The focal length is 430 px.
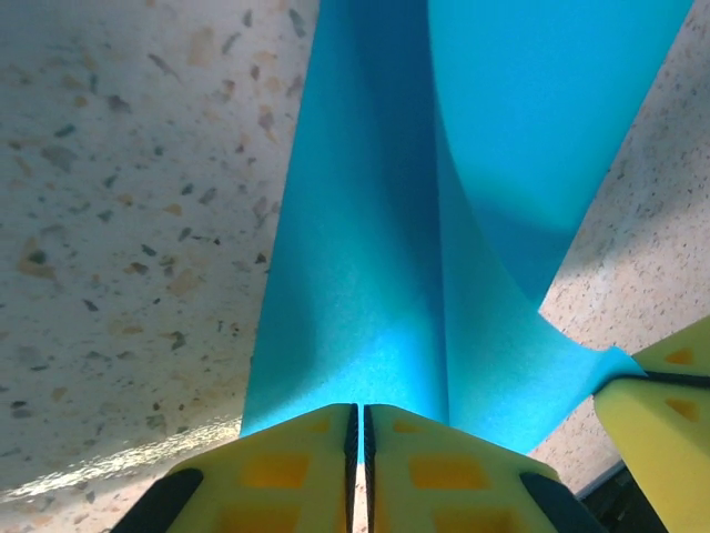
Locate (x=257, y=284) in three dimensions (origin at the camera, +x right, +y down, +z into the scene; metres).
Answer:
(-0.018, 0.003, 0.080)

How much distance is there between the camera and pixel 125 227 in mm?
63

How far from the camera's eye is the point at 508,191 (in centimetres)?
11.0

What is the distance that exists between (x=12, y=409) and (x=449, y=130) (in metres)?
0.091

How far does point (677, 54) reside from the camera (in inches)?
4.98

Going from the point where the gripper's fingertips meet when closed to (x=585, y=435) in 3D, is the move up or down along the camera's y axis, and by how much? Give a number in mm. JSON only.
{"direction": "down", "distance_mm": 65}

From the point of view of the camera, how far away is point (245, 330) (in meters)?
0.083

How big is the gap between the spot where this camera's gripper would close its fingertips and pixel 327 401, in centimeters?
1.3

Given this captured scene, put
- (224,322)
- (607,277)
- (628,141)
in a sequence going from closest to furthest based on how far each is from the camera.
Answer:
(224,322) → (628,141) → (607,277)

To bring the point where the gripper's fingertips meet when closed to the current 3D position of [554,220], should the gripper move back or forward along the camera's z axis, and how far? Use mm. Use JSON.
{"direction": "forward", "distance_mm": 35}

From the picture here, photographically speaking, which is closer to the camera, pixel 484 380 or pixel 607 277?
pixel 484 380

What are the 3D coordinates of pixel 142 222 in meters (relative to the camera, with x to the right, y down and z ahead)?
(-0.032, -0.006, 0.064)

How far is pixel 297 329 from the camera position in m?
0.090

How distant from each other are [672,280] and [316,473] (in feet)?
0.749

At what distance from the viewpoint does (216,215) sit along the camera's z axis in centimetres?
7.0

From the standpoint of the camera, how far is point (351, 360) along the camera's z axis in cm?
10.2

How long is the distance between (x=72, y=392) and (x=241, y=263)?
0.111 ft

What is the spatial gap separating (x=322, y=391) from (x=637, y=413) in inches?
2.88

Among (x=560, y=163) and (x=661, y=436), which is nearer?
(x=661, y=436)

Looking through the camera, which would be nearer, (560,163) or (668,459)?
(668,459)

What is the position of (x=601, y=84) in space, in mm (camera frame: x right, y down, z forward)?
(65, -47, 112)

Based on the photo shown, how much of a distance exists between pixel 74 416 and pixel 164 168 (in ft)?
0.146

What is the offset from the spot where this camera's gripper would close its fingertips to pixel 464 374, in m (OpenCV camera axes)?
(0.030, -0.003, 0.029)

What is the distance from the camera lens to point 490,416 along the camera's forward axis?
0.130 m

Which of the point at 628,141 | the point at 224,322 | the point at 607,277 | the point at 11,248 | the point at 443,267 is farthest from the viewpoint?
the point at 607,277

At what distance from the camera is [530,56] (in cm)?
9.3

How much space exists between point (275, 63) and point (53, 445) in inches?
2.83
